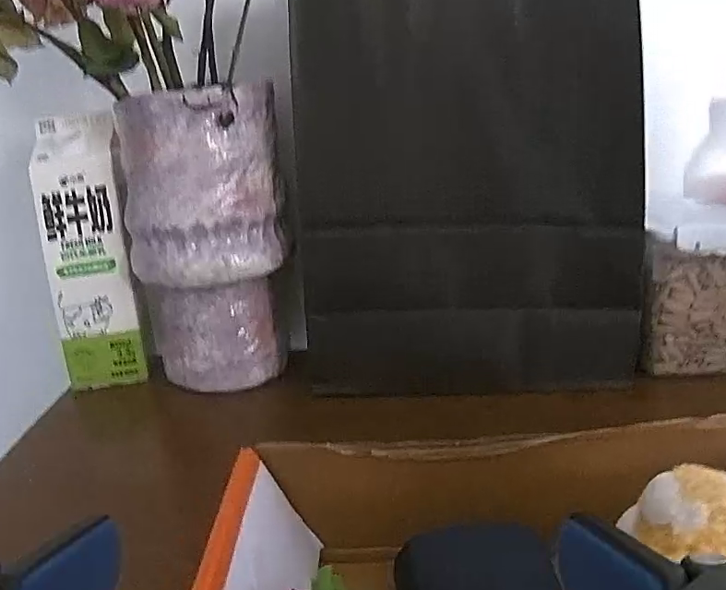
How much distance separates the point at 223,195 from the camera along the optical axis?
498 millimetres

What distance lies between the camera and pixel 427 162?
489mm

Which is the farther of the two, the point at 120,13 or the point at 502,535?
the point at 120,13

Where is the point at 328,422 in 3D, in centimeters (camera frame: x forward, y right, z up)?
(50.2, -2.5, -9.4)

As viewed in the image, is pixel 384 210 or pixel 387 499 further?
pixel 384 210

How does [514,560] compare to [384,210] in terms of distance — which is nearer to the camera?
[514,560]

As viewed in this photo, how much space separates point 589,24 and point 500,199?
5.69 inches

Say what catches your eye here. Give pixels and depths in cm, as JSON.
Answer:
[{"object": "brown table", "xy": [126, 462], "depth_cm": 45.3}]

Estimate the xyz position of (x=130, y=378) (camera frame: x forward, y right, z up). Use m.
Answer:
(0.577, -0.204, -0.071)

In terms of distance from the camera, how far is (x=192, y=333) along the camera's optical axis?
0.54 metres

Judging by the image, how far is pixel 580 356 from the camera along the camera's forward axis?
510 millimetres

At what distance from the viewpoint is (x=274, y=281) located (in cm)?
56.3

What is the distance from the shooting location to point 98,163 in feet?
1.72

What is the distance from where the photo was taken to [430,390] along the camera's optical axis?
53.0 cm

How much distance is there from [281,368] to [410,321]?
128mm

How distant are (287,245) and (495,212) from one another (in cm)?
16.5

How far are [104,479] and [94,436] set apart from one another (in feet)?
0.22

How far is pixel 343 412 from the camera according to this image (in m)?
0.51
